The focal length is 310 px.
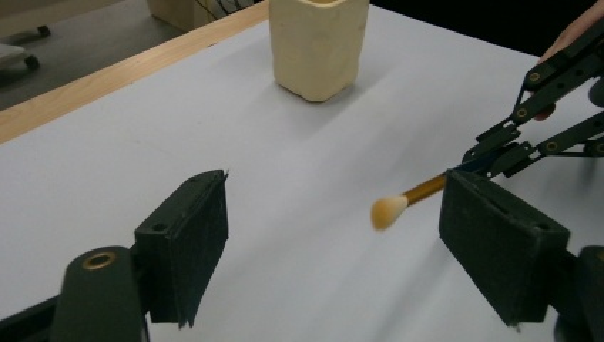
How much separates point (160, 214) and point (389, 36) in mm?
467

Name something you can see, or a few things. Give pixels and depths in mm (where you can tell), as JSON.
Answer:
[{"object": "brush", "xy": [406, 198]}, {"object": "cup", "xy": [318, 43], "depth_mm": 287}]

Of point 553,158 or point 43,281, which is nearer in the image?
point 43,281

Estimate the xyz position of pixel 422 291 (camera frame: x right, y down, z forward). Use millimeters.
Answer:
(84, 84, 216)

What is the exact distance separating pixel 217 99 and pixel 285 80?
0.266 feet

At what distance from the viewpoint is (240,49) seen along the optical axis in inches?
16.77

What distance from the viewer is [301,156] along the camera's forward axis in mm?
297

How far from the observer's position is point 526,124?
0.33m

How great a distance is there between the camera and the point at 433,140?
1.027 ft

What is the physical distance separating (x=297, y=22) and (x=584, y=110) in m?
0.33

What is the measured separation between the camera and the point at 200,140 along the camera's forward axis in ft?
1.02

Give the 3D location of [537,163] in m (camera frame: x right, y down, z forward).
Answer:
(0.225, -0.008, 0.293)

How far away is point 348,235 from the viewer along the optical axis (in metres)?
0.24

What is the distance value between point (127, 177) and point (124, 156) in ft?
0.10

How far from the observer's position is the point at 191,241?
0.07 metres

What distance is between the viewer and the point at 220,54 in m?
0.42

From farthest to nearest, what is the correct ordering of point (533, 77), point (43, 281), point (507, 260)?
point (43, 281), point (533, 77), point (507, 260)

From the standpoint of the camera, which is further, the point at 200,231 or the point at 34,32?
the point at 34,32
